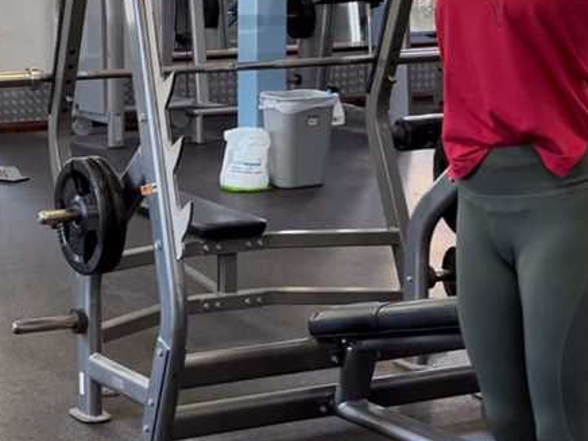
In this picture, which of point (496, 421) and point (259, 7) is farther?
point (259, 7)

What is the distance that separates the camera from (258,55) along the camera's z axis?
6.83 metres

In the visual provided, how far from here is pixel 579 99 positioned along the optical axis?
1.78m

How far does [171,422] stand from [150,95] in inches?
28.7

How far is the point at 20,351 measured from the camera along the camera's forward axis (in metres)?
4.01

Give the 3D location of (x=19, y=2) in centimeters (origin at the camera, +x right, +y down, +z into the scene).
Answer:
(-167, -133, 863)

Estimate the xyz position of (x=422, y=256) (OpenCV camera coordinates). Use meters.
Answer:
(0.31, 0.09, 3.45)

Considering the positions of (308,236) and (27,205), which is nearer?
(308,236)

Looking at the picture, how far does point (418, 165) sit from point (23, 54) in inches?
109

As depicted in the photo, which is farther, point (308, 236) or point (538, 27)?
point (308, 236)

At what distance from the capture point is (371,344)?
10.2 ft

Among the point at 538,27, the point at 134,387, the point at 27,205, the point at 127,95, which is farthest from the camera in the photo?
the point at 127,95

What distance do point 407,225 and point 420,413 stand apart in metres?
0.46

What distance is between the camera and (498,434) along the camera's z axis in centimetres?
195

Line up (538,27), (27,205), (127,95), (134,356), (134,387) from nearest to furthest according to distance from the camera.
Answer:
(538,27) < (134,387) < (134,356) < (27,205) < (127,95)

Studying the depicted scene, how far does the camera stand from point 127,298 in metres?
4.66

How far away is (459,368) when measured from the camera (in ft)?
11.4

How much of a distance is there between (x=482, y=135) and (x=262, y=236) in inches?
69.5

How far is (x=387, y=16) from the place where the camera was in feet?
11.6

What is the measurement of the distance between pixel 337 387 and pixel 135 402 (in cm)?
49

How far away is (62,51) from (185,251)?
564 mm

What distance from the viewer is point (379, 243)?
3.70 meters

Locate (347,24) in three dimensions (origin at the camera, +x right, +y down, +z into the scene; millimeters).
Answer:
(329, -1207, 8742)
